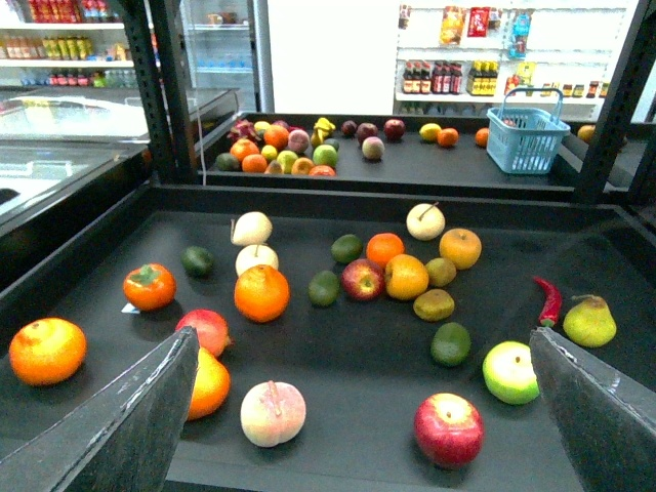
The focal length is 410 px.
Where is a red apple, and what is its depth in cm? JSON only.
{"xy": [449, 431], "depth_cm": 48.6}
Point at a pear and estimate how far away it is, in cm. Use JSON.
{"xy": [588, 323], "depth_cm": 69.1}
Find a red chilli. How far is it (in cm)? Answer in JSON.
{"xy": [549, 313], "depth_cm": 75.5}
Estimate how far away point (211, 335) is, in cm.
62.2
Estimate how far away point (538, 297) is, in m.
0.83
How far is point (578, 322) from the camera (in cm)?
70.2
